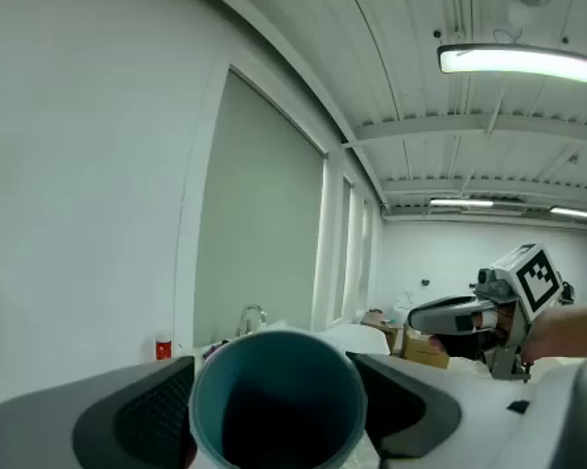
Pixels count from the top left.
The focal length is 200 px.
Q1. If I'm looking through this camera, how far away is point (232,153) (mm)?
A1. 1163 millimetres

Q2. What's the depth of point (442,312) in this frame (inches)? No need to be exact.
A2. 8 inches

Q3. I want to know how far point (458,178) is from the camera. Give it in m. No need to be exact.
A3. 3.10 metres

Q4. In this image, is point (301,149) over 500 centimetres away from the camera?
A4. nope

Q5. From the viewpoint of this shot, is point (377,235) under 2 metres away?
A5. nope

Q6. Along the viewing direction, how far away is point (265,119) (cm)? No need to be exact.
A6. 145 centimetres

